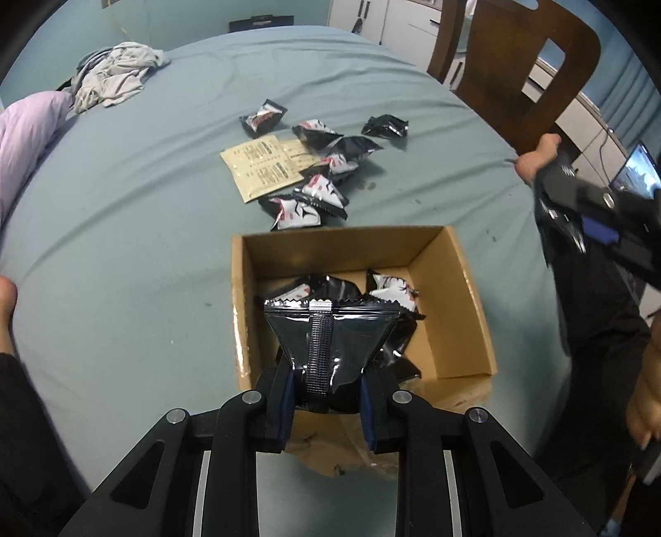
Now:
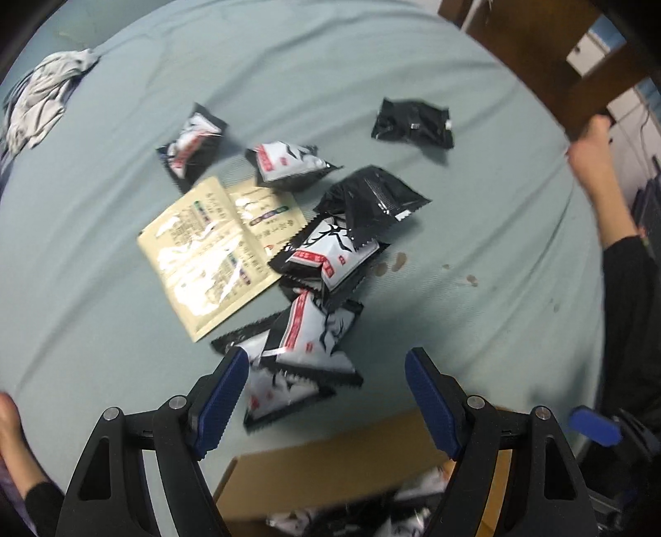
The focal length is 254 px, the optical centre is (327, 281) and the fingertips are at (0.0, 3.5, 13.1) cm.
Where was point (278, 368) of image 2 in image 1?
[300, 200]
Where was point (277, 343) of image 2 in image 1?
[305, 185]
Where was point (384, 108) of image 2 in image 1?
[370, 120]
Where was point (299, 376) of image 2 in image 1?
[311, 206]
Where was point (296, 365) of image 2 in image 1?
[311, 195]
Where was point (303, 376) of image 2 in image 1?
[313, 207]
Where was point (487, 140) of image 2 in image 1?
[437, 143]
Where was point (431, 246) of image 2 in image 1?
[391, 184]
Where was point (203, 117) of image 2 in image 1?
[271, 105]
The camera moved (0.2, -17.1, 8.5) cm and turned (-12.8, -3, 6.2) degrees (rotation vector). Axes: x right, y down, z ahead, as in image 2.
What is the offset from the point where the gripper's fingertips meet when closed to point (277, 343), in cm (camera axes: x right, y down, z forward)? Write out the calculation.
In image 1: (305, 185)
Lens distortion: small
Corrected for the turn = (305, 185) rotated by (12.8, 3, -6.2) degrees = (302, 116)
Shift in y = 116 - 343 = -227 px
Pixels from centre = 116 - 281 = -165 px
Depth = (focal length × move down - pixels from centre × move ahead) / shift = (254 × (-17.1) - (-165) × 8.5) / (-227) = (-4343.4 - (-1402.5)) / (-227) = -2940.9 / (-227) = 13.0 cm
Right of the camera ≈ -2.7 cm
Down from the camera ≈ 3.3 cm
Offset = (right, down, depth) - fingertips = (-2.7, 3.3, 13.0) - (0.0, 3.5, 13.1) = (-2.7, -0.2, -0.1) cm
Would closing now pinch that exact spot? maybe
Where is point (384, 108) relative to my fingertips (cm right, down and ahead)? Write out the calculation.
In image 1: (370, 120)
Lens distortion: too large to triangulate
Estimated depth ≈ 17.2 cm
Right of the camera ≈ 4.7 cm
Down from the camera ≈ -14.3 cm
Offset = (right, down, depth) - fingertips = (4.7, -14.3, 17.2) - (0.0, 3.5, 13.1) = (4.7, -17.8, 4.1) cm
Would closing now pinch that exact spot? no
